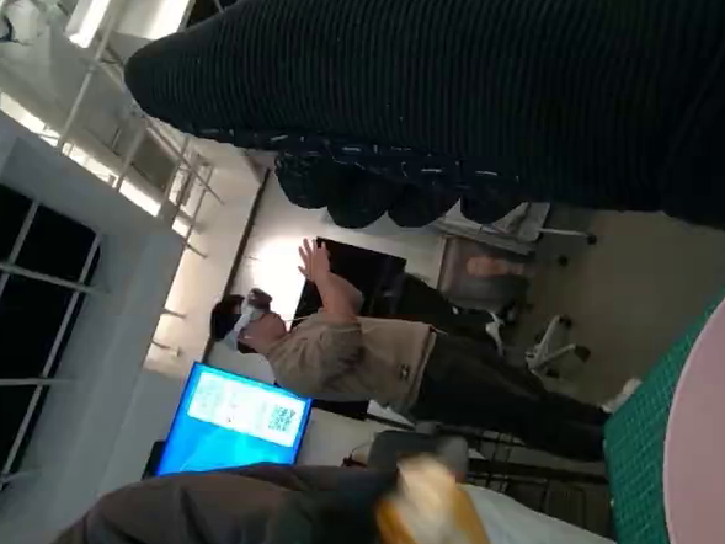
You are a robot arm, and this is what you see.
Give an estimate of the distance between the spot at 195,78 and the person at pixel 382,362. (Unit: cm) Answer: roughly 130.1 cm
Is the person at pixel 382,362 nearer than 280 cm to the camera or not? Yes or no? Answer: yes
What is the distance between the spot at 371,144 and the spot at 252,100, measured point to point (cm)? Answer: roughly 2.6 cm
How far off is the spot at 252,100 from whoever took this picture (cm)? Answer: roughly 10.1 cm
Which sits in front relative to the camera, the spot at 484,420 or the spot at 195,78? Answer: the spot at 195,78
At what distance from the camera does the spot at 592,449 appear (cm)? Answer: roughly 142.7 cm
Using depth, how far is the spot at 484,420 from the spot at 206,75 (cm)? Answer: roughly 142.0 cm
